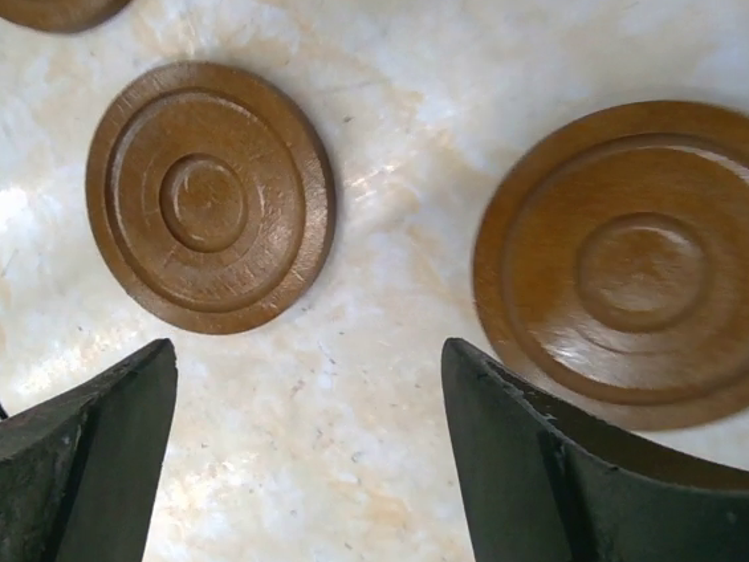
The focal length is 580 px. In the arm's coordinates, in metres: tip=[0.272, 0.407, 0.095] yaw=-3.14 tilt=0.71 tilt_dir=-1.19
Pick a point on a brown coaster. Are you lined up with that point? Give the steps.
Brown coaster: at (660, 265)
Going straight down, the gripper lands at: (374, 279)
Offset right in the picture ≈ 0.098 m
Offset up in the picture ≈ 0.015 m
Picture right, in the arm's axes = (cos(yaw), sin(yaw)) = (cos(-3.14), sin(-3.14)) = (-1.000, -0.002)
Picture up, in the arm's axes = (-sin(yaw), cos(yaw)) = (0.002, -1.000)
Move = offset right × picture right + offset up × picture up = 0.098 × (-1.000, -0.002) + 0.015 × (0.002, -1.000) = (-0.098, -0.015) m
New position = tip + move = (0.272, 0.407) + (-0.098, -0.015) = (0.174, 0.392) m
Distance to move = √((-0.098)² + (-0.015)²) = 0.099 m
Lined up (within 0.02 m)? 0.099 ≥ 0.02, so no
